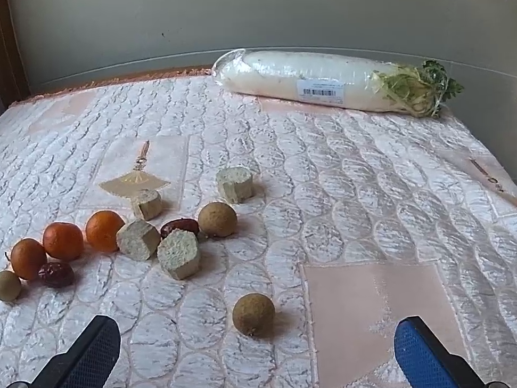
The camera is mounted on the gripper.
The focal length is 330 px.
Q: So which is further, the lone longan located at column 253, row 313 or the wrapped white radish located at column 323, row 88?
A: I think the wrapped white radish.
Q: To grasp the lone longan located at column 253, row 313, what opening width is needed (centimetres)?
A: Something like 2.5 centimetres.
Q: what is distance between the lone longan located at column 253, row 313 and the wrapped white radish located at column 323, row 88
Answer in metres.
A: Roughly 0.319 metres in a straight line.
